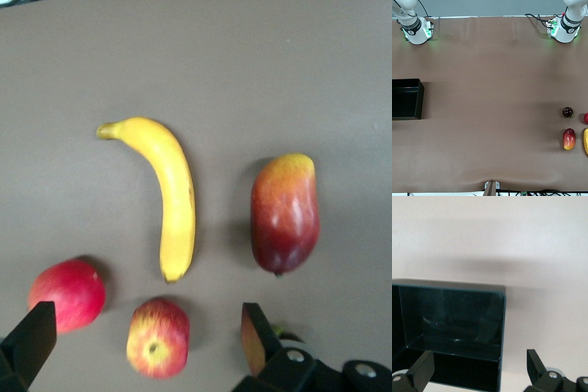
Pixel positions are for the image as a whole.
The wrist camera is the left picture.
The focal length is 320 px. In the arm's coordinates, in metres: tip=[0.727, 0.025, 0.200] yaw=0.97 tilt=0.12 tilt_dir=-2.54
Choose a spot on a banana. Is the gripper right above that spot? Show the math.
Banana: pixel (167, 191)
Spot straight below the gripper: (177, 252)
Error right in the picture: about -0.008 m
Error up in the picture: about 0.063 m
Picture right, in the arm's axes = (cos(yaw), sin(yaw)) = (cos(0.97), sin(0.97)) = (0.565, 0.825)
Picture up, in the arm's axes = (-sin(yaw), cos(yaw)) = (-0.825, 0.565)
Move = error right * picture right + error up * picture up = -0.008 * (0.565, 0.825) + 0.063 * (-0.825, 0.565) = (-0.056, 0.029) m
Goal = tip + move = (0.727, 0.025) + (-0.056, 0.029) = (0.671, 0.054) m
Length of the move = sqrt((-0.056)^2 + 0.029^2) = 0.063 m
Lined up (within 0.02 m)? 0.063 >= 0.02, so no
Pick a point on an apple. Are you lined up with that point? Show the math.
Apple: pixel (158, 336)
Spot straight below the gripper: (177, 252)
Error right in the picture: about -0.017 m
Error up in the picture: about -0.081 m
Picture right, in the arm's axes = (cos(yaw), sin(yaw)) = (cos(0.97), sin(0.97)) = (0.565, 0.825)
Picture up, in the arm's axes = (-sin(yaw), cos(yaw)) = (-0.825, 0.565)
Move = error right * picture right + error up * picture up = -0.017 * (0.565, 0.825) + (-0.081) * (-0.825, 0.565) = (0.057, -0.060) m
Goal = tip + move = (0.727, 0.025) + (0.057, -0.060) = (0.784, -0.035) m
Length of the move = sqrt(0.057^2 + (-0.060)^2) = 0.083 m
Lined up (within 0.02 m)? 0.083 >= 0.02, so no
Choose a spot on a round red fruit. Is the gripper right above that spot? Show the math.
Round red fruit: pixel (67, 292)
Spot straight below the gripper: (177, 252)
Error right in the picture: about -0.108 m
Error up in the picture: about -0.037 m
Picture right, in the arm's axes = (cos(yaw), sin(yaw)) = (cos(0.97), sin(0.97)) = (0.565, 0.825)
Picture up, in the arm's axes = (-sin(yaw), cos(yaw)) = (-0.825, 0.565)
Move = error right * picture right + error up * picture up = -0.108 * (0.565, 0.825) + (-0.037) * (-0.825, 0.565) = (-0.030, -0.110) m
Goal = tip + move = (0.727, 0.025) + (-0.030, -0.110) = (0.697, -0.085) m
Length of the move = sqrt((-0.030)^2 + (-0.110)^2) = 0.114 m
Lined up (within 0.02 m)? 0.114 >= 0.02, so no
